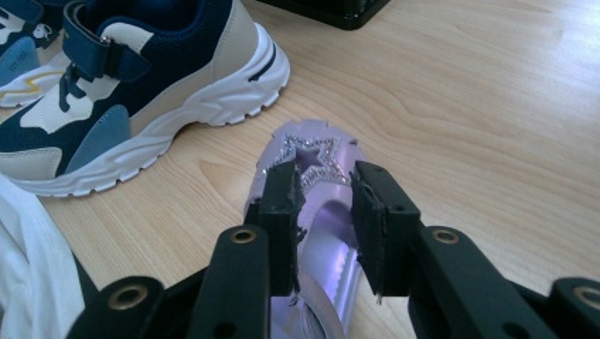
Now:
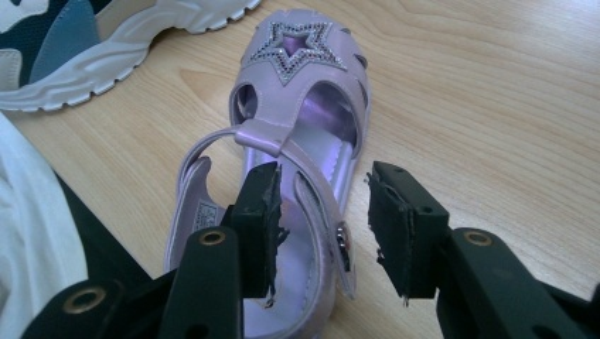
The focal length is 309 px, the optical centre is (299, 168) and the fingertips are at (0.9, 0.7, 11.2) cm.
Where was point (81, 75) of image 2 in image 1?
[110, 166]
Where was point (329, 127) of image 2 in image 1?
[337, 232]
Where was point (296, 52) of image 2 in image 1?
[307, 170]
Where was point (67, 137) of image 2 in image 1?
[90, 222]
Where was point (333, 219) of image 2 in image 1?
out of view
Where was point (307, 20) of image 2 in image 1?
[318, 134]
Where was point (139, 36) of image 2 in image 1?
[165, 130]
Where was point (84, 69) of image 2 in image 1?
[114, 161]
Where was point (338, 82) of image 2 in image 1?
[345, 199]
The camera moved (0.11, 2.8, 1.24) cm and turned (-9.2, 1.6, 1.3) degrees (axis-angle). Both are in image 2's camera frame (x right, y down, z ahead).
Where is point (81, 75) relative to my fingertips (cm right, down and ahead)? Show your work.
Same point in image 1: (110, 166)
Lens distortion: small
Without the rotation = (110, 166) rotated by (9.2, -1.6, -1.3) degrees = (95, 120)
Shift in y = 120 - 75 = 45 px
Pixels from centre = 120 - 168 = -48 px
Depth = (focal length × move down - pixels from centre × move ahead) / shift = (309 × 2.8 - (-48) × 1.24) / 45 = (865.2 - (-59.52)) / 45 = 924.72 / 45 = 20.5 cm
Right of the camera ≈ -14.6 cm
Down from the camera ≈ -6.3 cm
From the fingertips = (right, down, depth) - fingertips = (-14.6, -6.3, 20.5) - (0.9, 0.7, 11.2) = (-15.5, -7.0, 9.3) cm
Would the fingertips close on that exact spot? no
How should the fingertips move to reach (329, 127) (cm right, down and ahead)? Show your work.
Same point in image 1: (337, 232)
Lens distortion: small
Without the rotation = (337, 232) rotated by (9.2, -1.6, -1.3) degrees = (328, 181)
Shift in y = 181 - 127 = 54 px
Pixels from centre = 181 - 168 = 13 px
Depth = (focal length × move down - pixels from centre × move ahead) / shift = (309 × 2.8 - 13 × 1.24) / 54 = (865.2 - 16.12) / 54 = 849.08 / 54 = 15.7 cm
Right of the camera = (x - centre x) × depth / focal length = (329 - 299) × 15.7 / 309 = 1.5 cm
Down from the camera = (y - centre y) × depth / focal length = (127 - 168) × 15.7 / 309 = -2.1 cm
From the fingertips = (right, down, depth) - fingertips = (1.5, -2.1, 15.7) - (0.9, 0.7, 11.2) = (0.6, -2.8, 4.5) cm
Would the fingertips close on that exact spot? no
